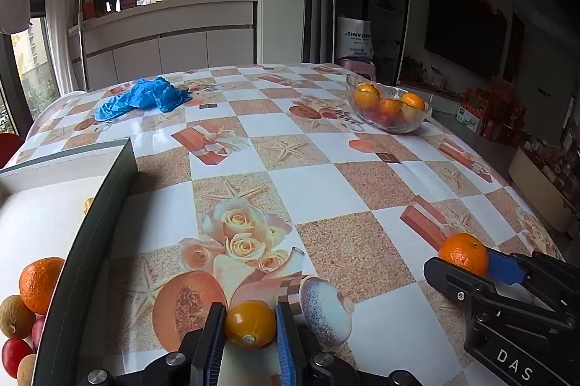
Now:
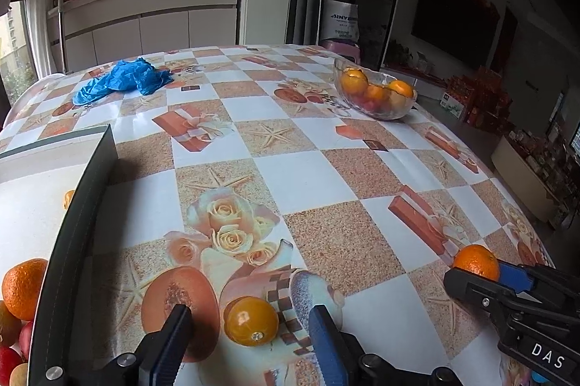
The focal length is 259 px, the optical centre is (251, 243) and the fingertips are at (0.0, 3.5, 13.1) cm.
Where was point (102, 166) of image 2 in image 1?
[122, 177]
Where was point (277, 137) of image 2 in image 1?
[291, 152]
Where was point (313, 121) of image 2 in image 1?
[327, 136]
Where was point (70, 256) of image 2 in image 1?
[87, 258]
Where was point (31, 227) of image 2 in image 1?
[50, 231]
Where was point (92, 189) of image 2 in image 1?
[112, 198]
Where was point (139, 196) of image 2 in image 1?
[157, 206]
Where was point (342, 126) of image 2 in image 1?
[356, 140]
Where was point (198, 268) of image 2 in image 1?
[210, 273]
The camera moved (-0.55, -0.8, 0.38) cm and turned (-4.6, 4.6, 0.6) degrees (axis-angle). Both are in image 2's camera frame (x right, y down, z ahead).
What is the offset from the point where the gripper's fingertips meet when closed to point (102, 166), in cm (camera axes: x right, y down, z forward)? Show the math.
Match in image 1: (122, 177)
Lens distortion: too large to triangulate
Depth ~ 16.5 cm
Right of the camera ~ -11.1 cm
Down from the camera ~ -5.8 cm
From the fingertips = (right, down, depth) - fingertips = (-11.1, -5.8, 16.5) - (0.0, 3.5, 13.1) = (-11.1, -9.3, 3.4) cm
Between the fingers? no
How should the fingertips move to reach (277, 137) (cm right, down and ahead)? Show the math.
Match in image 1: (291, 152)
Lens distortion: small
With the camera's turn undone = (291, 152) rotated by (4.6, -4.6, -0.6) degrees = (270, 129)
Parallax in y = 129 - 137 = -8 px, too small to triangulate
Depth ~ 22.5 cm
Right of the camera ~ 2.4 cm
Down from the camera ~ -9.8 cm
From the fingertips = (right, down, depth) - fingertips = (2.4, -9.8, 22.5) - (0.0, 3.5, 13.1) = (2.4, -13.3, 9.4) cm
Between the fingers? no
